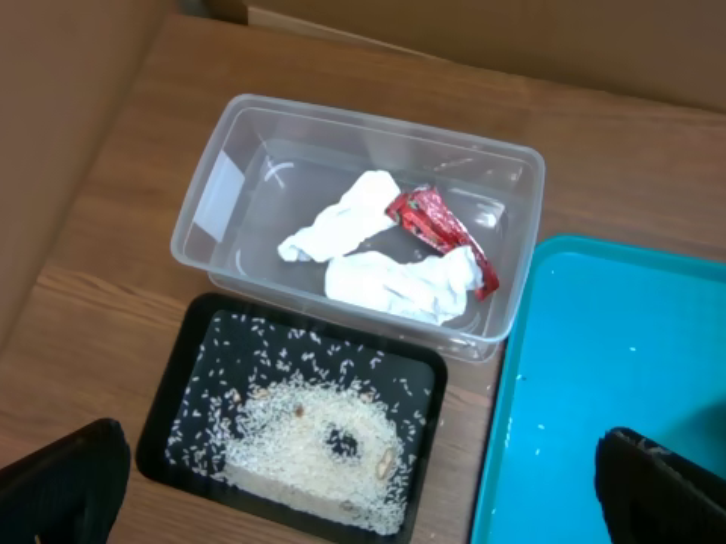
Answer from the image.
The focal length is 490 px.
The depth of the spot at (173, 289) is 55.0 cm.
The spot at (73, 46) has a depth from the camera of 54.7 cm.
The spot at (8, 293) sits 54.5 cm from the camera.
Seen from the camera, the spot at (233, 304) lies at a depth of 53.1 cm.
The camera depth at the spot at (433, 253) is 52.5 cm.
